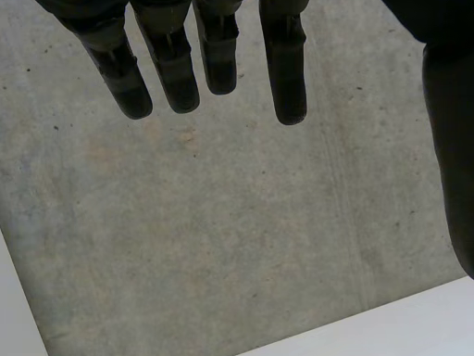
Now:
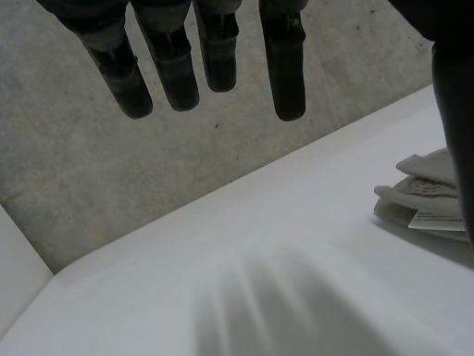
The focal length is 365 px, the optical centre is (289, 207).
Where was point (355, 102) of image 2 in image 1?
[384, 288]
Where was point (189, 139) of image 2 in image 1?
[227, 305]
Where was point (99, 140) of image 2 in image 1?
[147, 296]
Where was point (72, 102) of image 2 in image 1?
[132, 261]
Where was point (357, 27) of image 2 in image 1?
[397, 224]
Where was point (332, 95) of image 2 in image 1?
[365, 280]
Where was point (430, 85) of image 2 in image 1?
[456, 282]
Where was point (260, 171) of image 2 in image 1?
[287, 344]
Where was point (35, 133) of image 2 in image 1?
[93, 283]
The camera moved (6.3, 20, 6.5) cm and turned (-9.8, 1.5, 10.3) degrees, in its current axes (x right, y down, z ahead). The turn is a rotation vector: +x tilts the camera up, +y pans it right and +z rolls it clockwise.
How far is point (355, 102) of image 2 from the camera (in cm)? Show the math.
In image 1: (384, 288)
Lens distortion: small
Corrected for the turn = (384, 288) rotated by (9.8, -1.5, -10.3) degrees = (379, 207)
Disparity in y = 207 - 102 = 105 px
Pixels from centre = 207 - 207 = 0 px
Depth = (focal length * move down - pixels from centre * move ahead) / disparity = (365 * 20 - 0 * 6.5) / 105 = (7300 - 0) / 105 = 7300 / 105 = 69.5 cm
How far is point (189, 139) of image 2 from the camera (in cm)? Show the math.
In image 1: (227, 305)
Lens distortion: small
Corrected for the turn = (227, 305) rotated by (9.8, -1.5, -10.3) degrees = (232, 251)
Disparity in y = 251 - 139 = 112 px
Pixels from centre = 251 - 207 = 44 px
Depth = (focal length * move down - pixels from centre * move ahead) / disparity = (365 * 20 - 44 * 6.5) / 112 = (7300 - 286) / 112 = 7014 / 112 = 62.6 cm
